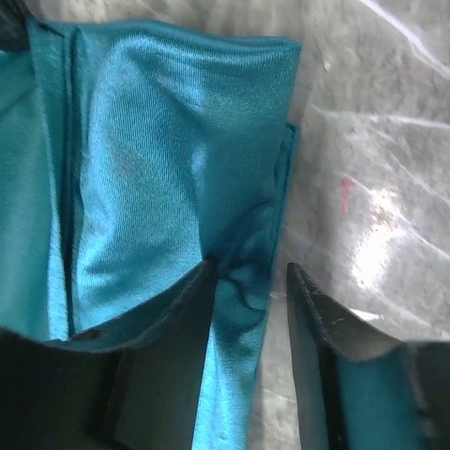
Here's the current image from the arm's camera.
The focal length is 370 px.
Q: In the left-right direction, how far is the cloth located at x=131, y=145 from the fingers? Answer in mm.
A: left by 42 mm
